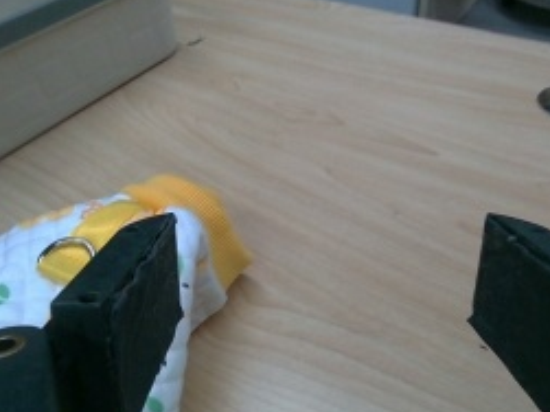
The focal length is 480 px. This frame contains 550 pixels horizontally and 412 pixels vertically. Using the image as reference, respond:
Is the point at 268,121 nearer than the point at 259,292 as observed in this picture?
No

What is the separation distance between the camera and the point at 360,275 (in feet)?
0.823

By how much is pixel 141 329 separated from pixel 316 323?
16.5 centimetres

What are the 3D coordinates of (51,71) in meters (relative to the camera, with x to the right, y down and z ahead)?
(-0.165, -0.100, 0.357)

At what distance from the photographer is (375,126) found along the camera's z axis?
34.3 centimetres

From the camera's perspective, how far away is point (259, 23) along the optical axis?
19.07 inches

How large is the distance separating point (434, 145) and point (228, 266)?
0.569ft

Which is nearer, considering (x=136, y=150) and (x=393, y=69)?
(x=136, y=150)

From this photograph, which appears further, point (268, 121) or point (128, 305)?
point (268, 121)

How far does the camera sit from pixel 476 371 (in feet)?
0.680

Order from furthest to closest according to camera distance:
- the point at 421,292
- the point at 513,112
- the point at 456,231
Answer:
the point at 513,112 > the point at 456,231 > the point at 421,292

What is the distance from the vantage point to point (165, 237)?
0.300ft

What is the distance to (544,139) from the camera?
315 millimetres

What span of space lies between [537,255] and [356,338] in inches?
6.08

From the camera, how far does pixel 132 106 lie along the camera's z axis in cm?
39.4

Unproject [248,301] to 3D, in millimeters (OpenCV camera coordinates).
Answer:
(-13, 49, 246)

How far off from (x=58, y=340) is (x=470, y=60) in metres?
0.407

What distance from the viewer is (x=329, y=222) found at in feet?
0.920

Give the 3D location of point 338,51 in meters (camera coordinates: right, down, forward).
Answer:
(0.057, -0.138, 0.427)

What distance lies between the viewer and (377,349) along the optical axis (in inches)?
8.64

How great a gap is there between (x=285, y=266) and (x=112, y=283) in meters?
0.191

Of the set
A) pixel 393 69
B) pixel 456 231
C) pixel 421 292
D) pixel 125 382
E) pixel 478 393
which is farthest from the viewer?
pixel 393 69

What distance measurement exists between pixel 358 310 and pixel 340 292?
0.014m
